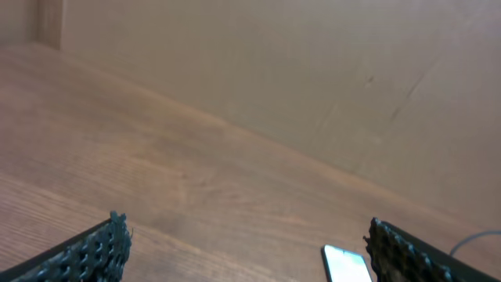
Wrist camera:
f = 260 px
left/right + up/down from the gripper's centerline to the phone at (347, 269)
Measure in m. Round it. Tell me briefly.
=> About 0.15 m to the right and 0.27 m down.
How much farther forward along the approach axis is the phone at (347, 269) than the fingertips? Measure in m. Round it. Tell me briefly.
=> 0.19 m along the approach axis.
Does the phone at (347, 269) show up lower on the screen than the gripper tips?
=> Yes.
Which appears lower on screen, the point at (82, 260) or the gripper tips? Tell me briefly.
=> In the photo, the point at (82, 260) appears lower than the gripper tips.
